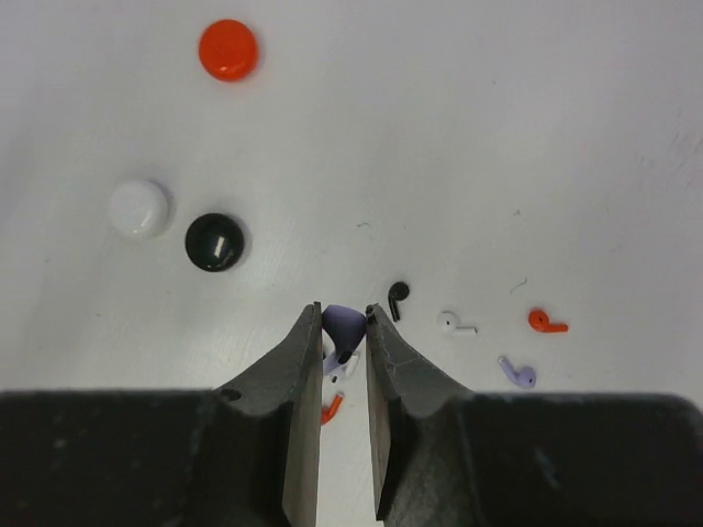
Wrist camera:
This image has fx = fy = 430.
> Give me the depth of the surface at [168, 168].
36.7 cm
> The lavender earbud @ [344, 326] from the surface at [51, 304], distance?
35.3 cm
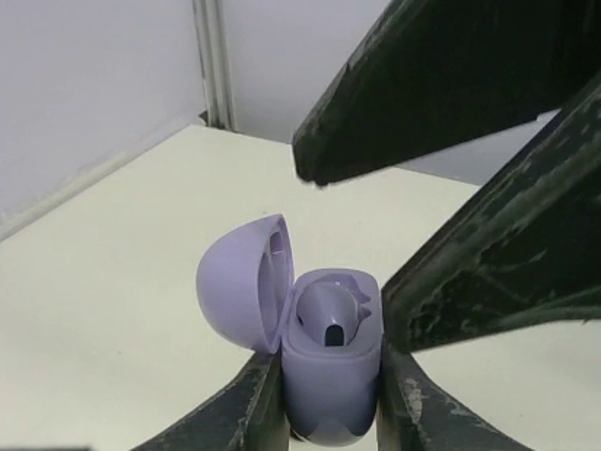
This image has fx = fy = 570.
> Give me the depth of the white tabletop @ [85, 302].
58.0 cm
> The surface at [483, 261] from the surface at [499, 59], distance?
6.4 cm
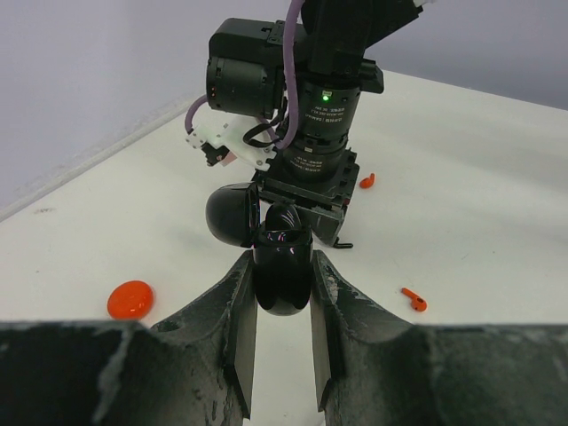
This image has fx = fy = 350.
> Give me the depth of the black charging case @ [282, 271].
11.7 cm
> The surface at [173, 275] from the black charging case @ [282, 271], distance?
33.5 cm
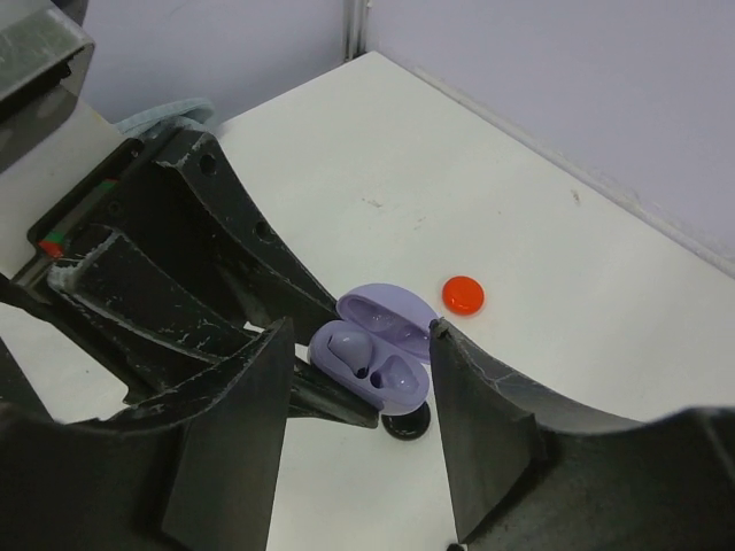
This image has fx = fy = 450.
> Give me the depth of the small round red disc @ [464, 294].
51.6 cm
> The small round red disc @ [464, 294] from the surface at [503, 40], distance?
38.3 cm
